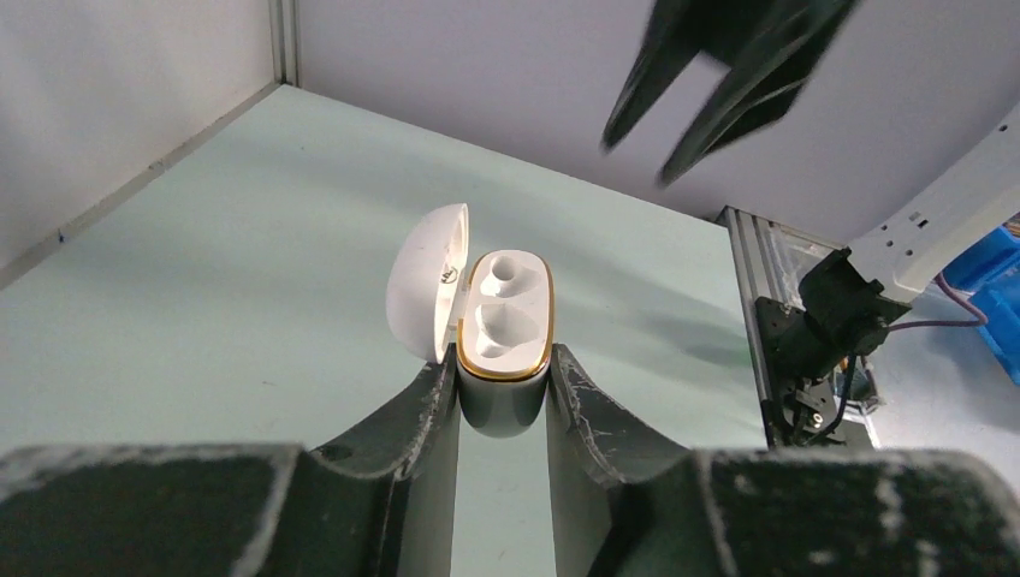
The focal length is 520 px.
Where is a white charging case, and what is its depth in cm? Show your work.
Location: (482, 309)
Opposite edges: (411, 231), (542, 384)
Apparent span = √((542 - 411)² + (384 - 231)²) = 201 px
Actual span ≈ 4.9 cm
Distance = focal length · actual span / apparent span = 520 · 4.9 / 201 = 12.7 cm
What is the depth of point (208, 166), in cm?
60.0
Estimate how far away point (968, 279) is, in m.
0.777
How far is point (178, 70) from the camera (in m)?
0.590
